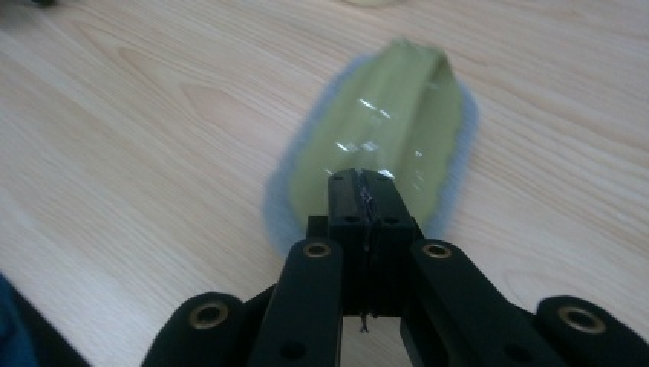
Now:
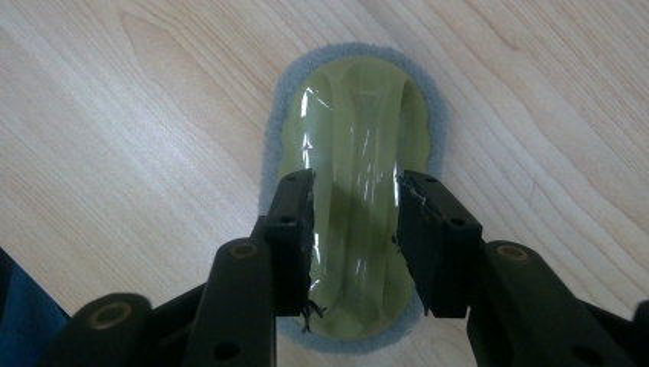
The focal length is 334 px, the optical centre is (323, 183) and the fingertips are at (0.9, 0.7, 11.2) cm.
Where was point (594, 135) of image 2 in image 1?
[578, 103]
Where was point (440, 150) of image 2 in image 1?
[466, 131]
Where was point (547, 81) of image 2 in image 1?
[522, 79]
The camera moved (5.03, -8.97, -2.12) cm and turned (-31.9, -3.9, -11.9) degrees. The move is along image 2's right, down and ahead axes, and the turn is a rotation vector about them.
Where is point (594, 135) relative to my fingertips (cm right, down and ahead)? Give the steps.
Same point in image 1: (578, 103)
Lens distortion: small
With the camera's turn undone = (578, 103) rotated by (31.9, 3.9, 11.9) degrees = (748, -75)
Disparity in y = -75 - 135 = -210 px
Pixels from centre = -75 - 183 = -258 px
Depth = (focal length * move down - pixels from centre * move ahead) / disparity = (334 * (-8.97) - (-258) * (-2.12)) / (-210) = (-2995.98 - 546.96) / (-210) = -3542.94 / (-210) = 16.9 cm
Right of the camera ≈ 13.9 cm
Down from the camera ≈ -2.5 cm
From the fingertips = (right, down, depth) - fingertips = (13.9, -2.5, 16.9) - (0.9, 0.7, 11.2) = (13.0, -3.2, 5.7) cm
Is that point where the fingertips would close? no
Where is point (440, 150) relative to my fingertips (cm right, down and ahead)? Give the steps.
Same point in image 1: (466, 131)
Lens distortion: small
With the camera's turn undone = (466, 131) rotated by (31.9, 3.9, 11.9) degrees = (571, -60)
Disparity in y = -60 - 150 = -210 px
Pixels from centre = -60 - 183 = -243 px
Depth = (focal length * move down - pixels from centre * move ahead) / disparity = (334 * (-8.97) - (-243) * (-2.12)) / (-210) = (-2995.98 - 515.16) / (-210) = -3511.14 / (-210) = 16.7 cm
Right of the camera = (x - centre x) * depth / focal length = (440 - 323) * 16.7 / 334 = 5.8 cm
Down from the camera = (y - centre y) * depth / focal length = (150 - 183) * 16.7 / 334 = -1.7 cm
From the fingertips = (right, down, depth) - fingertips = (5.8, -1.7, 16.7) - (0.9, 0.7, 11.2) = (4.9, -2.4, 5.5) cm
Is that point where the fingertips would close? no
